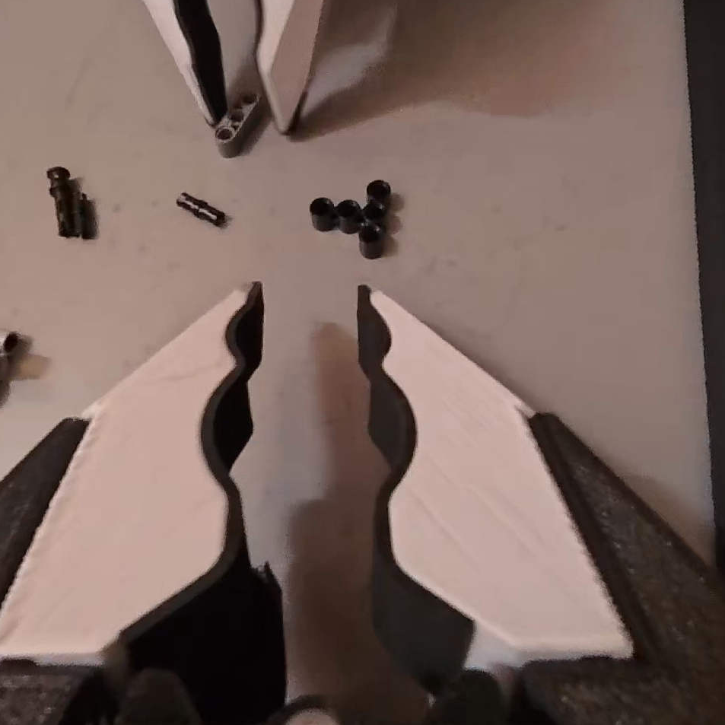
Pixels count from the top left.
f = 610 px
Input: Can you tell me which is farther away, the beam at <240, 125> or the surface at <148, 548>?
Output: beam at <240, 125>
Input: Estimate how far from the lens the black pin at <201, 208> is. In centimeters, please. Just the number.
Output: 18.8
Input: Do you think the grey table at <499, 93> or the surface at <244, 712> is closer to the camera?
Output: surface at <244, 712>
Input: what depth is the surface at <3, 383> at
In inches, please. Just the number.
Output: 6.9
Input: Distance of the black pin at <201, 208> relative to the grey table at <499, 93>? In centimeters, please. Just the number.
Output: 10.6
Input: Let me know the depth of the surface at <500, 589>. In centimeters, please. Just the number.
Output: 7.0
